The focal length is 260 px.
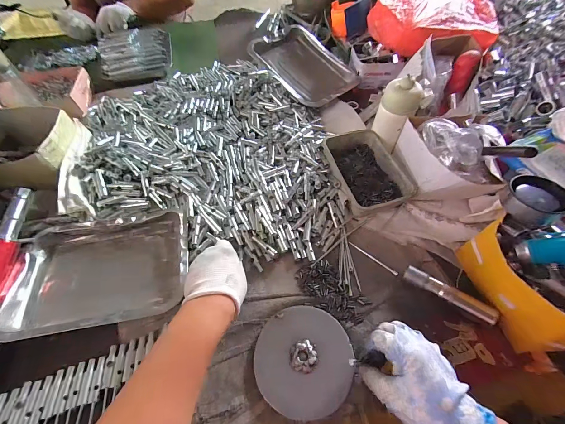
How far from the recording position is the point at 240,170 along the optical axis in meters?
0.52

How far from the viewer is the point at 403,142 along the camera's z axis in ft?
1.67

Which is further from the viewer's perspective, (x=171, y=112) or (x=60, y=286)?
(x=171, y=112)

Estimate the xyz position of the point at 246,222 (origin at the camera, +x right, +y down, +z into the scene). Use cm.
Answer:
(-6.0, 1.7, 44.7)

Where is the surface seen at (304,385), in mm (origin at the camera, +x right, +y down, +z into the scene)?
(27, 214, 328)

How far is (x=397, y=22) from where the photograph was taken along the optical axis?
0.58 metres

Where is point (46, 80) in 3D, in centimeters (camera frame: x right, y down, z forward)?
(-62.4, -34.8, 70.2)

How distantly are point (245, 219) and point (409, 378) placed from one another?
30.5 cm

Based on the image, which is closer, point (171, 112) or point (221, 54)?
point (171, 112)

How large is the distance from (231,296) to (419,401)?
0.21m

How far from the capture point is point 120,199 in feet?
1.58

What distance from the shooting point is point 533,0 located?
76.0 centimetres

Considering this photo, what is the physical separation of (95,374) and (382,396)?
344 mm

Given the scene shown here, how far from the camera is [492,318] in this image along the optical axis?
34.5 cm

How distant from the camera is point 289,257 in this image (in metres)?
0.43

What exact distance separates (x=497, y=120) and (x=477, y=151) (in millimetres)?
163

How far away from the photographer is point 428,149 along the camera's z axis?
44.3 centimetres

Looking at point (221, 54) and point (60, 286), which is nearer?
point (60, 286)

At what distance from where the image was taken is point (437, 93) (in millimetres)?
499

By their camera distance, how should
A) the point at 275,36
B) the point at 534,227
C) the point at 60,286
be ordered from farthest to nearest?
1. the point at 275,36
2. the point at 60,286
3. the point at 534,227

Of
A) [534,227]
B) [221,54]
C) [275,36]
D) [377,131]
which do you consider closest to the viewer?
[534,227]

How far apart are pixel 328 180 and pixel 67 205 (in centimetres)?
45.8

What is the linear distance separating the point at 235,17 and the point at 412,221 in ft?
3.16
